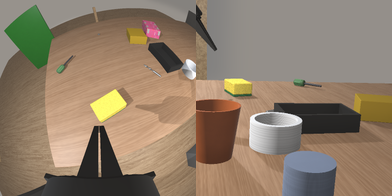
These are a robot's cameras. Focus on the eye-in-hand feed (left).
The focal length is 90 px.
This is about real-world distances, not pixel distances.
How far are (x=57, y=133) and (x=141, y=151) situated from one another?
0.952 m

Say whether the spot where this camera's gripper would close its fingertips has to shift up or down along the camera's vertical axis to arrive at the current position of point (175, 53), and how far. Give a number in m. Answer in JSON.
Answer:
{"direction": "up", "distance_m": 0.309}

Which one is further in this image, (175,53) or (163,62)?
(175,53)

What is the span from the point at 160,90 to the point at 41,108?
1.534 meters

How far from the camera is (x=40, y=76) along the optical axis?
1610 mm

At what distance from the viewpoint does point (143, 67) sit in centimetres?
33.8

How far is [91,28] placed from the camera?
562 millimetres

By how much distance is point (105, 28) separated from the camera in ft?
1.719

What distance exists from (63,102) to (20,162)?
6.049 ft

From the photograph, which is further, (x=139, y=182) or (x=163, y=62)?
(x=163, y=62)

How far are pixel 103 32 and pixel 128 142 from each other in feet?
2.040

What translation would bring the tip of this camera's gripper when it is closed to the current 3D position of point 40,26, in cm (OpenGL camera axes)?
(-95.9, 124.1, -82.0)

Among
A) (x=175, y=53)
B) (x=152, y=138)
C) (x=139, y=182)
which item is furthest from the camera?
(x=175, y=53)

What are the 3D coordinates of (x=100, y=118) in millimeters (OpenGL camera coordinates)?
(8, -56, -251)

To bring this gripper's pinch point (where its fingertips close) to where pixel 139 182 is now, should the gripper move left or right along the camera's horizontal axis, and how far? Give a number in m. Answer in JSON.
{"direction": "right", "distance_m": 0.022}

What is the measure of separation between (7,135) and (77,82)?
233.1cm

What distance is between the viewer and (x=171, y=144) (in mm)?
755

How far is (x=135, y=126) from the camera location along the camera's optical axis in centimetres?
26.0

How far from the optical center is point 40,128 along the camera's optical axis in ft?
3.773

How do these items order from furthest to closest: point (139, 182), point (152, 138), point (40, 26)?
point (40, 26)
point (152, 138)
point (139, 182)

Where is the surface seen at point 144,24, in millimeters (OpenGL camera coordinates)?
(308, 484, -415)

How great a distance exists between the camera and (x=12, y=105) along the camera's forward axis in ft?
4.937

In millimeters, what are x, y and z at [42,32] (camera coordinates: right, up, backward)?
(-955, 1130, -1096)

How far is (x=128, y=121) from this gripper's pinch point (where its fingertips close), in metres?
0.152

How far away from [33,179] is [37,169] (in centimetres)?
28.5

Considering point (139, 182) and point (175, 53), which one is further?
point (175, 53)

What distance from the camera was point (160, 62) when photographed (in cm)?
32.9
